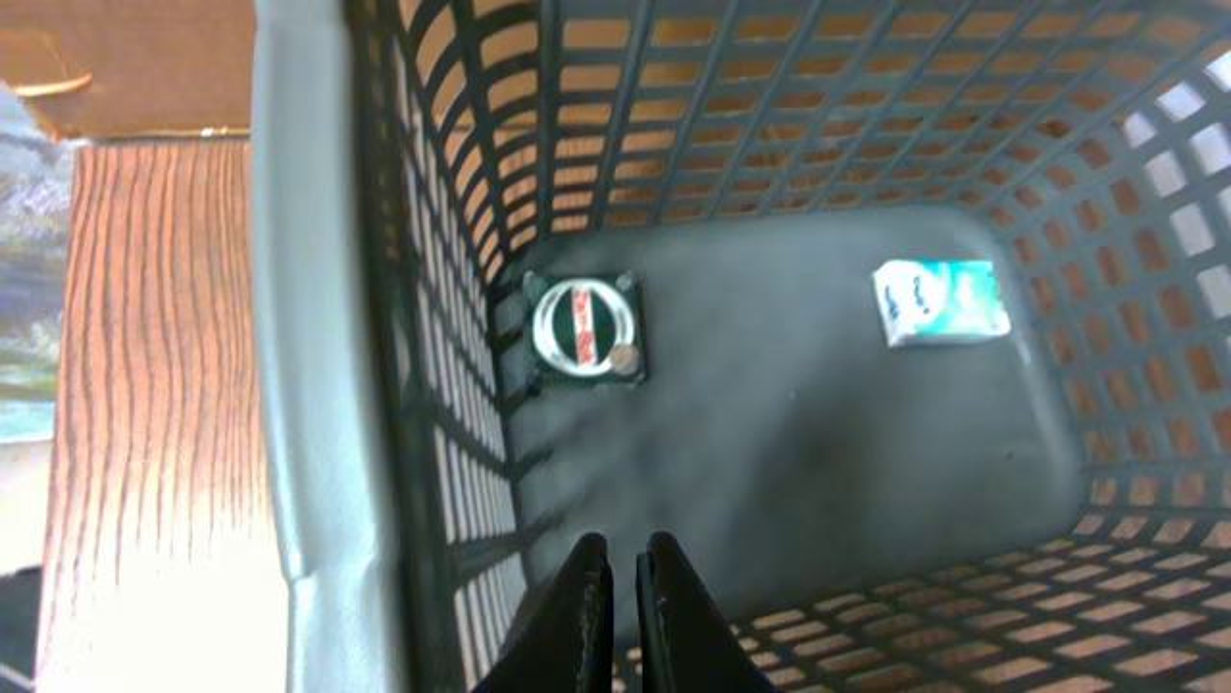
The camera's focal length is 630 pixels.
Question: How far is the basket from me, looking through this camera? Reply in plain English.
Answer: Along the camera's viewing axis, the basket is 10.2 inches out.

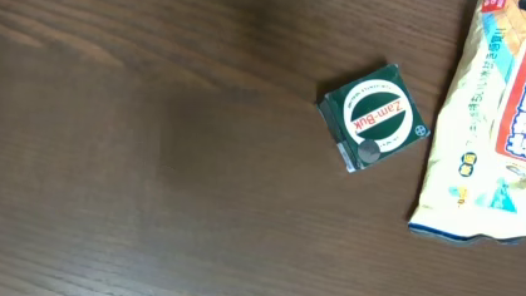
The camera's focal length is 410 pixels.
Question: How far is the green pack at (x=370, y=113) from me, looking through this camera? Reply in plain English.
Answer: Along the camera's viewing axis, the green pack at (x=370, y=113) is 12.0 inches out.

